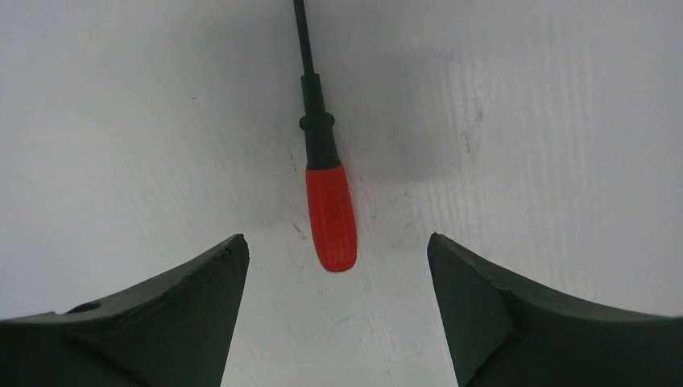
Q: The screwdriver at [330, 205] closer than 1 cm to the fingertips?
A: no
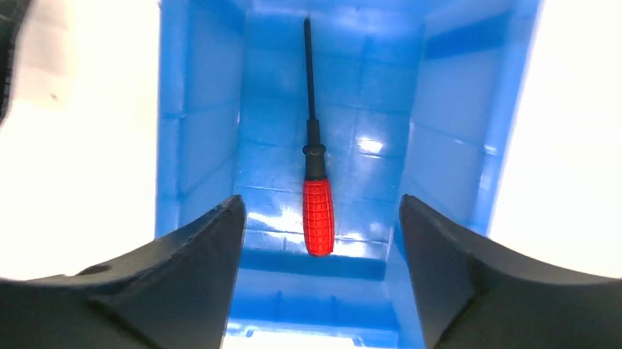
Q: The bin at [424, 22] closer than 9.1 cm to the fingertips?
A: no
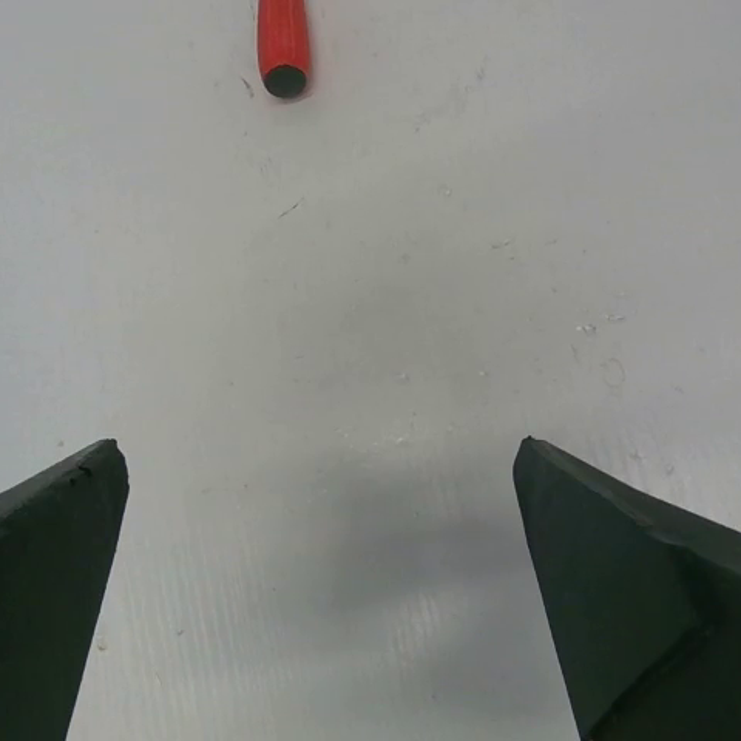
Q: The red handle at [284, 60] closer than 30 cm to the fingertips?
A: yes
